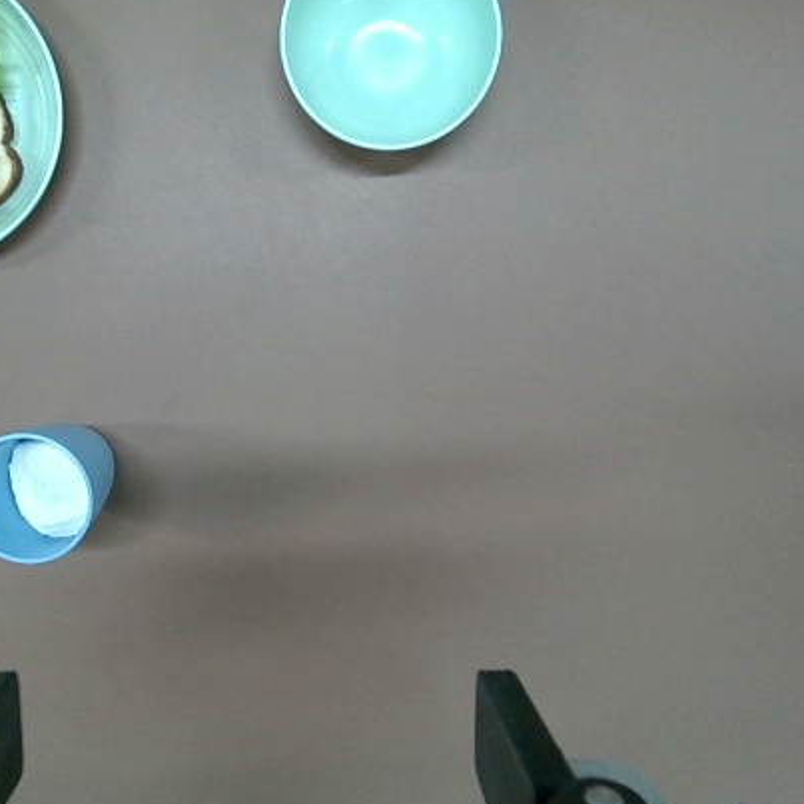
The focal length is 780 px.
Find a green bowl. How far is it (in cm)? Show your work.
Location: (394, 12)
Endpoints: (280, 34), (501, 34)
Apparent size = 501 - 280 = 221 px
Physical size ≈ 13.5 cm
Distance = focal length · physical size / apparent size = 780 · 13.5 / 221 = 47.6 cm
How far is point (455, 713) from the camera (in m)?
0.578
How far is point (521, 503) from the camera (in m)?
0.556
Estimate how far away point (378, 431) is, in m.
0.549
